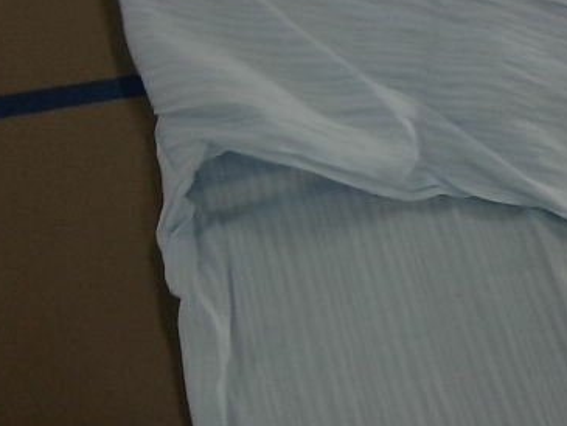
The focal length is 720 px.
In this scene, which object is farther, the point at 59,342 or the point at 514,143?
the point at 514,143

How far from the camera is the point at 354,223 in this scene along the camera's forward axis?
28.5cm

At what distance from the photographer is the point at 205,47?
30.4 centimetres

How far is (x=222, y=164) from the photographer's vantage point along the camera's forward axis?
11.31 inches

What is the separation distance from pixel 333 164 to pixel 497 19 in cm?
11.4

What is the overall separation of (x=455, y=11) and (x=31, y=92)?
18.7 cm

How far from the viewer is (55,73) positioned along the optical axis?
0.980 ft

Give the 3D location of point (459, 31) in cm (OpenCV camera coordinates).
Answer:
(8.0, -8.3, 32.2)

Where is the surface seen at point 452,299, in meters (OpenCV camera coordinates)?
(0.066, 0.034, 0.279)

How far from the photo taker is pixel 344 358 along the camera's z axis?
267 mm

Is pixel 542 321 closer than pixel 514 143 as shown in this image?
Yes

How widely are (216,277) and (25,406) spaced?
7.6 cm

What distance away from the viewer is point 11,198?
27.9 centimetres

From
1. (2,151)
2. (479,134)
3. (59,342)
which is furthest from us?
(479,134)

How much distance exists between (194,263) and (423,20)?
15.2 centimetres

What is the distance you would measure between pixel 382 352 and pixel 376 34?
140mm

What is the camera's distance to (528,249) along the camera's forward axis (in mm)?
289

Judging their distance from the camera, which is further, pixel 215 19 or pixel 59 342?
pixel 215 19

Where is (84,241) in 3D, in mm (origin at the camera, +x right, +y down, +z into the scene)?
(-73, 10, 275)

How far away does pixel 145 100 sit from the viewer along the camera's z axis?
29.9cm

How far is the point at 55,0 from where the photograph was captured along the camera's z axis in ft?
1.018

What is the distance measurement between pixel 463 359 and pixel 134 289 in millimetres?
125

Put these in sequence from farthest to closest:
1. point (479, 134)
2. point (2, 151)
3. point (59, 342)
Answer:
1. point (479, 134)
2. point (2, 151)
3. point (59, 342)
